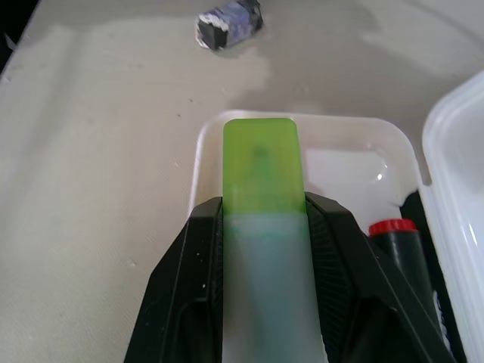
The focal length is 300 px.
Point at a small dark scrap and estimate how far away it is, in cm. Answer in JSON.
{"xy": [228, 22], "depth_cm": 16.9}
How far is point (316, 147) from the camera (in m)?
0.145
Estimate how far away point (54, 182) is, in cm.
13.8
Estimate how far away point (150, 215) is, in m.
0.131
